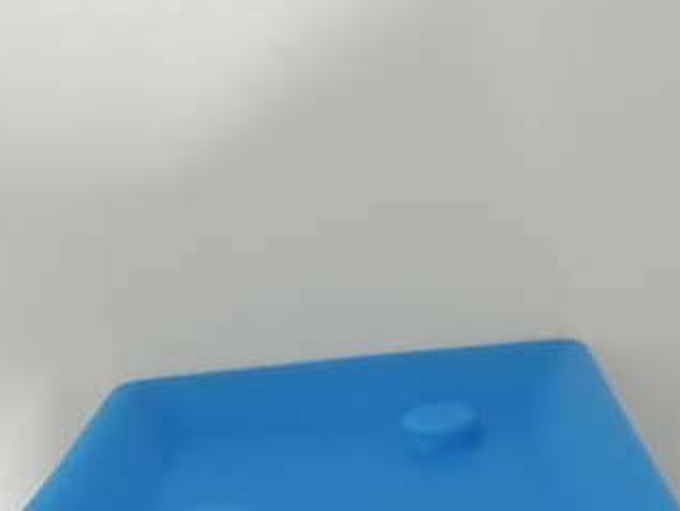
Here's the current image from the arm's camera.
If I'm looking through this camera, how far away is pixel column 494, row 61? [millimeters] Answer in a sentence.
Pixel column 494, row 61 has a depth from the camera of 114 mm.
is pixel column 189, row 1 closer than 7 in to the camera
Yes
